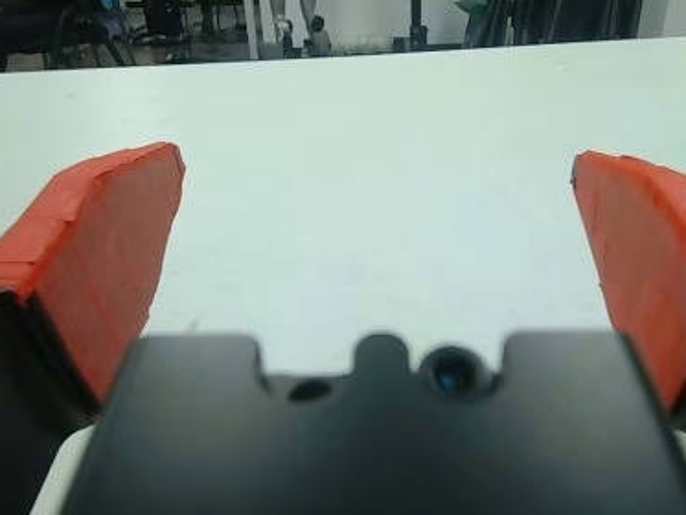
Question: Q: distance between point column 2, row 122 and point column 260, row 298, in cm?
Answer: approx. 39.7 centimeters

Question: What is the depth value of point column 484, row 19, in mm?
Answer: approx. 2577 millimeters

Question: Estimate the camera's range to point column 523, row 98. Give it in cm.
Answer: approx. 52.4 centimeters

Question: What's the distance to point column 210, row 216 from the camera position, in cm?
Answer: approx. 32.9 centimeters

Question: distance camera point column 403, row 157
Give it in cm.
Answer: approx. 40.1 centimeters

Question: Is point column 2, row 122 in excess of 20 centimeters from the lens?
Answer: yes

